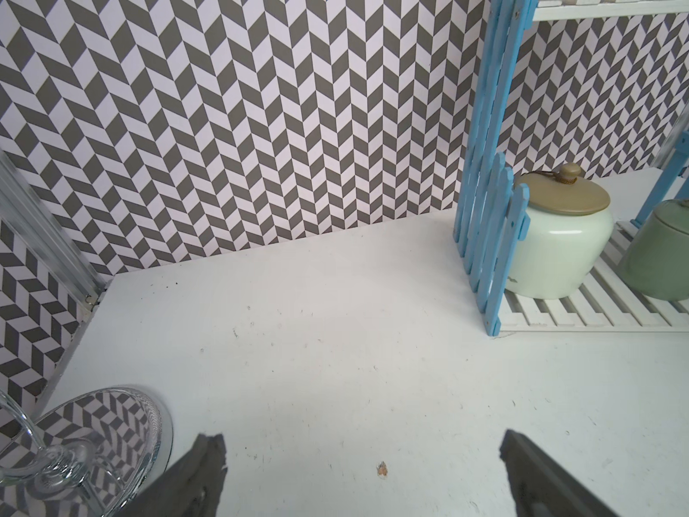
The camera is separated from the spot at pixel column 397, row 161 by 52.5 cm.
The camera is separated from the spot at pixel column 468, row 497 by 22.6 cm.
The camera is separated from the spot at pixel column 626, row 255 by 38.1 cm.
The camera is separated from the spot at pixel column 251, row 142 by 44.8 cm.
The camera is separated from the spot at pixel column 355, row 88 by 44.5 cm.
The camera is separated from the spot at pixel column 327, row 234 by 54.0 cm.
